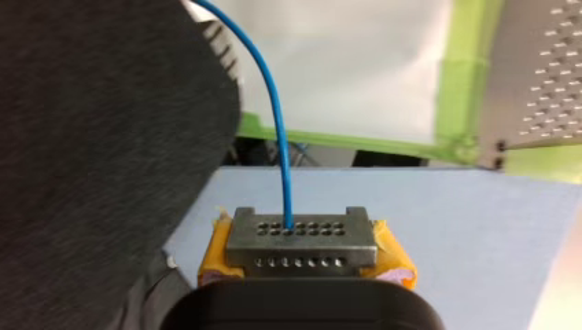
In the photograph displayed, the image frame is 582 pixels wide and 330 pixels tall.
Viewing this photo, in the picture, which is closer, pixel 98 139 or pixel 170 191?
pixel 98 139

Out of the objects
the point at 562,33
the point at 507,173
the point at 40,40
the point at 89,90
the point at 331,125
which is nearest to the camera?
the point at 562,33

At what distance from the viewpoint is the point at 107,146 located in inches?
16.64

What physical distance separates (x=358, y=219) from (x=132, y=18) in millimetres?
413

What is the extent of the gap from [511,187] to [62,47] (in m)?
0.517

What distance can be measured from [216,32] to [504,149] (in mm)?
374

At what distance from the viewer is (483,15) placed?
14.16 inches

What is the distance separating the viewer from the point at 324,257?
112mm

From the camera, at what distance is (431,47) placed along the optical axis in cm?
40.1

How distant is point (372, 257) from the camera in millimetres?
112

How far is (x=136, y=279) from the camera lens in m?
0.485

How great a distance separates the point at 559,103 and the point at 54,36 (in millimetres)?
484

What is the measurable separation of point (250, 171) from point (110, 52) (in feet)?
0.761

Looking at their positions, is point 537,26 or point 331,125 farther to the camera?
point 331,125

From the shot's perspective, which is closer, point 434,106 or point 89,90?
point 89,90

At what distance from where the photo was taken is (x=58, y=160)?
387 mm

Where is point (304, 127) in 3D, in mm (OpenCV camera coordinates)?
(15, -68, 567)

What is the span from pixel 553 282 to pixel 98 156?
79.0cm

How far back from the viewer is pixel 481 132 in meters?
0.460

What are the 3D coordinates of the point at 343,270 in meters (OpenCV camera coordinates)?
(0.014, 0.026, 0.113)

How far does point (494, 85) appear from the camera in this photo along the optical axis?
409mm

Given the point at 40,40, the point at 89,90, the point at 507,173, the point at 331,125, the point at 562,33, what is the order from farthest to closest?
the point at 331,125, the point at 507,173, the point at 89,90, the point at 40,40, the point at 562,33

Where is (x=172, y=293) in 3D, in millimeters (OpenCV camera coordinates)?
(-240, 233, 826)
